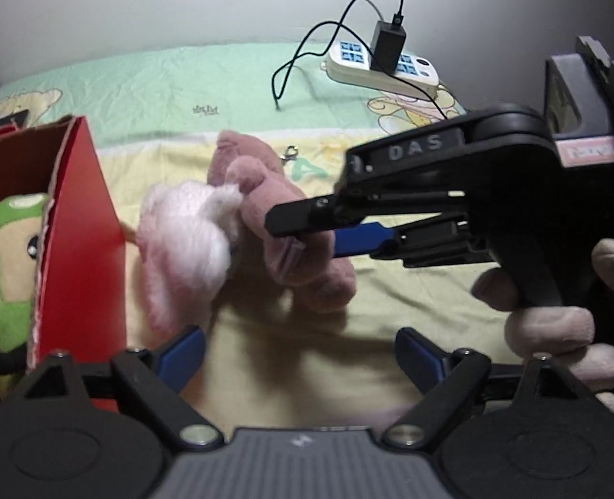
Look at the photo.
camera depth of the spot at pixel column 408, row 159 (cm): 11.7
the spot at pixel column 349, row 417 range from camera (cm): 22.2
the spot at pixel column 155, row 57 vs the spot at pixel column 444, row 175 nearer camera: spot at pixel column 444, row 175
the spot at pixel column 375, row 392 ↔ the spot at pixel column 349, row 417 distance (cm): 2.7
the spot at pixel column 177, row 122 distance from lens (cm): 36.5
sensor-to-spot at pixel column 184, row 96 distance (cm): 39.6
